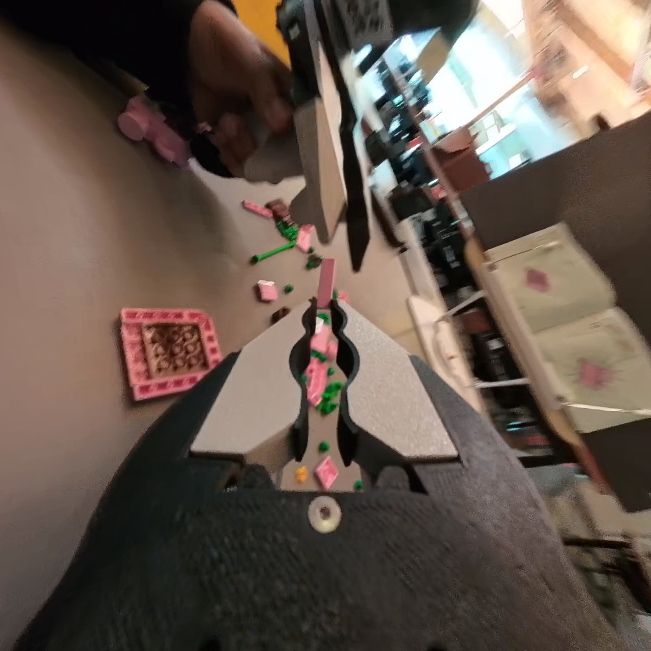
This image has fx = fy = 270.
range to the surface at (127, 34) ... 18 centimetres
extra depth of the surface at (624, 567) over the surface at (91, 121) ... 302 centimetres
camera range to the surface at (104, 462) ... 12 centimetres
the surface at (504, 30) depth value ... 477 centimetres
